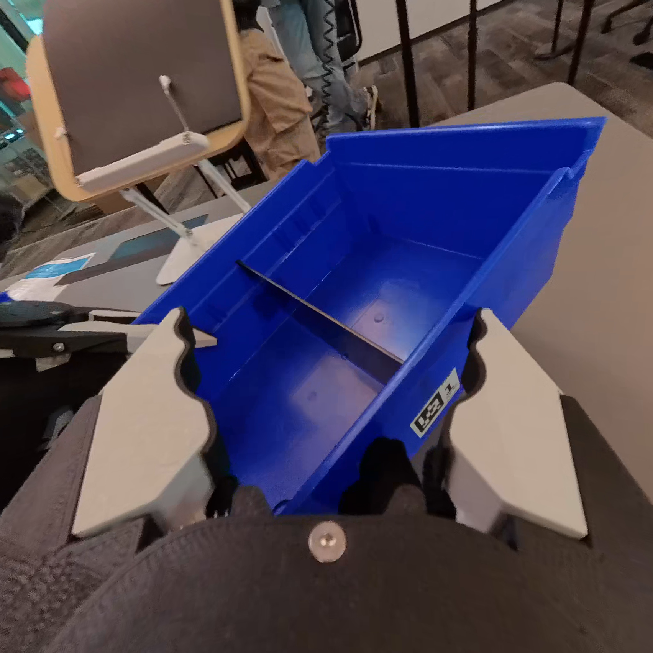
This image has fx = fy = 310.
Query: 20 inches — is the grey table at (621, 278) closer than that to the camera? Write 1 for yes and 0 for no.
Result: 1
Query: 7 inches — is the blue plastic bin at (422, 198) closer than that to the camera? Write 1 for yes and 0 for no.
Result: 0
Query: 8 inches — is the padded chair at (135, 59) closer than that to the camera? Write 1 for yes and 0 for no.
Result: 0
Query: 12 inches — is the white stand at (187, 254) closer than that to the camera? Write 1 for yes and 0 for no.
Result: 0
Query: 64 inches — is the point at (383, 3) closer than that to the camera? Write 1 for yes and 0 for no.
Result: 0
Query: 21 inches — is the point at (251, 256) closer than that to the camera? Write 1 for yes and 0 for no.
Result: 1
